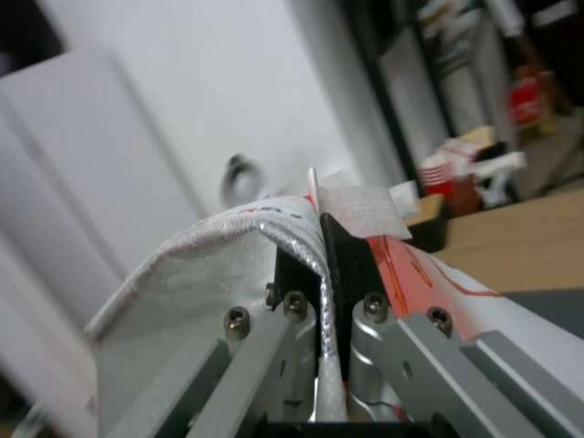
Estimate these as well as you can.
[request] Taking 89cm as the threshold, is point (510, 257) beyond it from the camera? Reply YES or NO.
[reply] NO
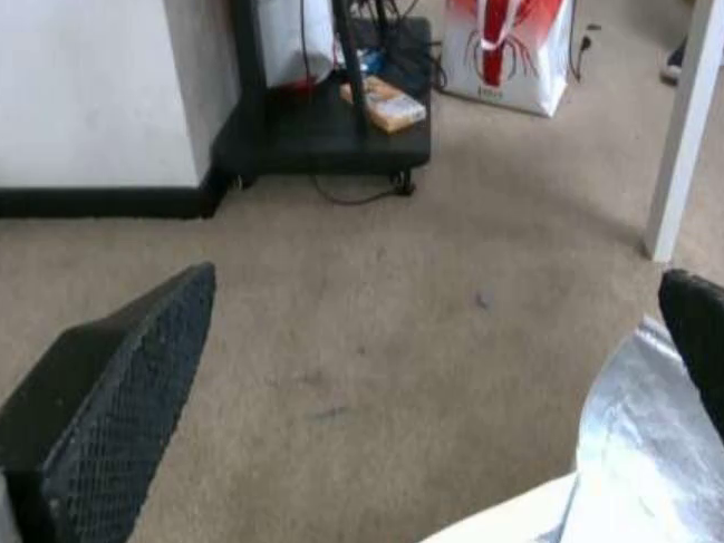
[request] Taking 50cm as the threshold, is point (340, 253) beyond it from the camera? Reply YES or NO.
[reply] YES
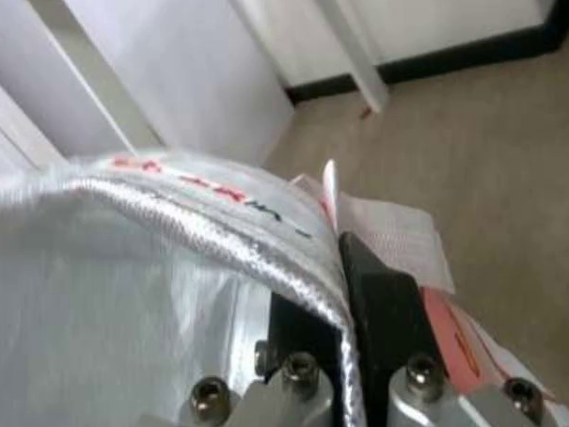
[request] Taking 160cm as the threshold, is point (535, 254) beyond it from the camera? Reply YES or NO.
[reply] NO
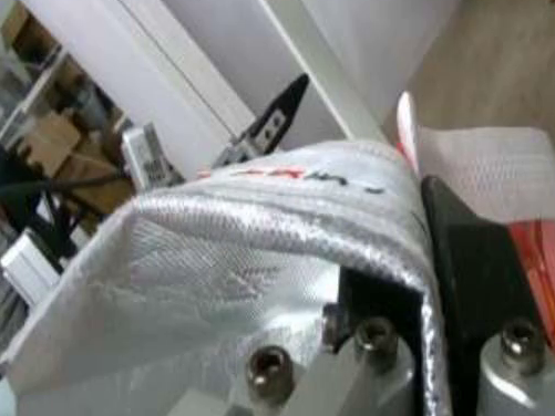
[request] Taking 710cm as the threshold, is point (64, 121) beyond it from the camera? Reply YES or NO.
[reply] NO
